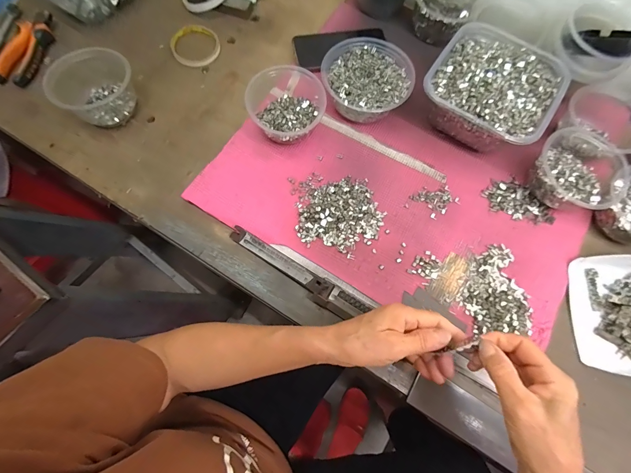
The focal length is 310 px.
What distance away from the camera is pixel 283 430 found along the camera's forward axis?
1.726 feet

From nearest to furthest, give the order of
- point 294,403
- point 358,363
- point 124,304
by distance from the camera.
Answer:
1. point 358,363
2. point 294,403
3. point 124,304

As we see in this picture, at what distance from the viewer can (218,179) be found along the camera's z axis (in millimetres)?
454

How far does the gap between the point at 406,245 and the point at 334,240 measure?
0.101 m

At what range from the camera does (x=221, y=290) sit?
3.748 ft

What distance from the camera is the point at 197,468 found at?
0.275 meters

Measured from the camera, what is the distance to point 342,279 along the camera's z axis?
1.393 ft

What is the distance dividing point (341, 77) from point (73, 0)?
48.2cm

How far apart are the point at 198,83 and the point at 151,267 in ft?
2.607

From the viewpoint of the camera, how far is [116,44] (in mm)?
571

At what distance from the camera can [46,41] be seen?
21.03 inches

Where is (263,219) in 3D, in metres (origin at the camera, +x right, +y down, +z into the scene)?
(-0.074, -0.024, 0.444)

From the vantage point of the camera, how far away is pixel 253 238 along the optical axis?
424mm

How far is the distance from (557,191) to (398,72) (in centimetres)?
27.8

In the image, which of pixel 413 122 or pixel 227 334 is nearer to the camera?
pixel 227 334

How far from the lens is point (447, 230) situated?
44.4 centimetres

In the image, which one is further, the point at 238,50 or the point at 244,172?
the point at 238,50

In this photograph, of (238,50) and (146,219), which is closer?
(146,219)

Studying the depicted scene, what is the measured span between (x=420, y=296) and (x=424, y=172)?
0.619 feet

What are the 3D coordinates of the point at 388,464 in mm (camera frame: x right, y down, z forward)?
(124, 389, 531)

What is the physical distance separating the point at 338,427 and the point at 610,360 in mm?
764

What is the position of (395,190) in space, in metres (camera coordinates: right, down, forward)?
(0.120, -0.068, 0.463)

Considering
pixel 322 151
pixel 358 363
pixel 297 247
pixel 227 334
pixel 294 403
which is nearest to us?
pixel 358 363
